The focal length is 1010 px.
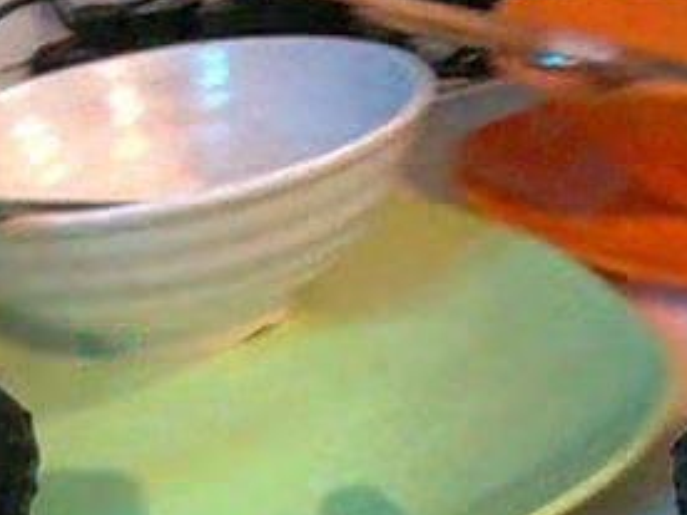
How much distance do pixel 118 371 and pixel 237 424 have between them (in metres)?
0.051

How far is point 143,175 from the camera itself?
30.9 cm

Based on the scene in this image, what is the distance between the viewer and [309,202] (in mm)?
236

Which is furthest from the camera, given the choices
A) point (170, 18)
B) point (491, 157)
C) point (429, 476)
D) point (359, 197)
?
point (170, 18)

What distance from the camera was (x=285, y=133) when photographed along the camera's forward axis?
0.312m

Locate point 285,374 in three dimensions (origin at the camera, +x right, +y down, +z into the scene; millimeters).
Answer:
(-15, 31, 261)

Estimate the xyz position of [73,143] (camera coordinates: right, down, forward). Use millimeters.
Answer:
(-83, -35, 307)

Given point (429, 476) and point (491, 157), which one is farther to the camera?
point (491, 157)

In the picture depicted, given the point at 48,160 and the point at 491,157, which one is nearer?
the point at 48,160

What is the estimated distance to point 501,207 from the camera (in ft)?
1.109

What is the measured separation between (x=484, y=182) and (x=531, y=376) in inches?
5.20

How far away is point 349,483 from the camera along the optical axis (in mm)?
215

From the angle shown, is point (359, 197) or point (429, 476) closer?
point (429, 476)

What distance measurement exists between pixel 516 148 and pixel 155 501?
21.7 cm

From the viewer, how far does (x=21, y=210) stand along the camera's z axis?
0.218 metres

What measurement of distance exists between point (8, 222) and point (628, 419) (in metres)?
0.140

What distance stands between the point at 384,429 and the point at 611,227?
12.7cm

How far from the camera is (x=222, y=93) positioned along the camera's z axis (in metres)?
0.321

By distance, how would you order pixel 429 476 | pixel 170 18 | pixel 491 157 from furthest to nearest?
pixel 170 18 → pixel 491 157 → pixel 429 476

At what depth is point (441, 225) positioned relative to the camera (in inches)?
12.68

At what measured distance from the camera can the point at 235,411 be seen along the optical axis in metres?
0.248

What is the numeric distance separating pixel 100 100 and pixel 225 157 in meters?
0.044

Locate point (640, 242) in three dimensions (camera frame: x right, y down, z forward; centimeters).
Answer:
(9.1, -0.4, 31.1)
